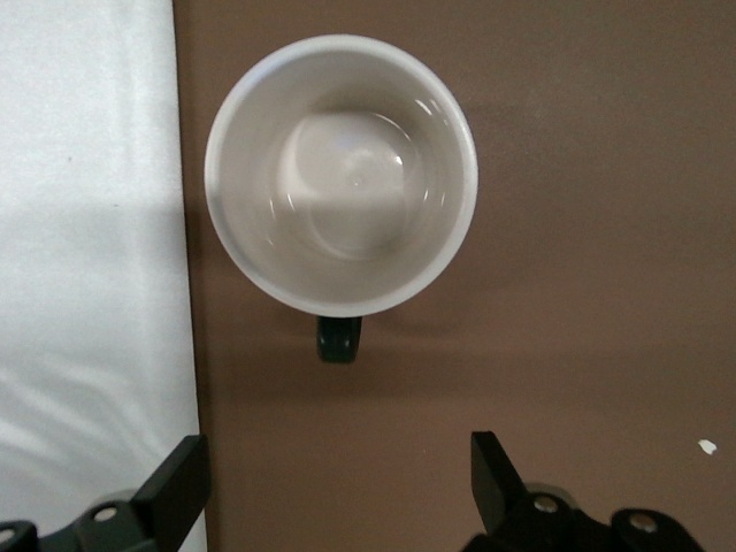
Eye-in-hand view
- How deep is the white mug at (343, 174) relative to the fingertips, in the gripper's pointing direction?
- The white mug at (343, 174) is 8.7 cm ahead.
- Wrist camera view: which way, up or down, to aim the gripper at the white mug at (343, 174)?
- Go up to aim at the white mug at (343, 174).
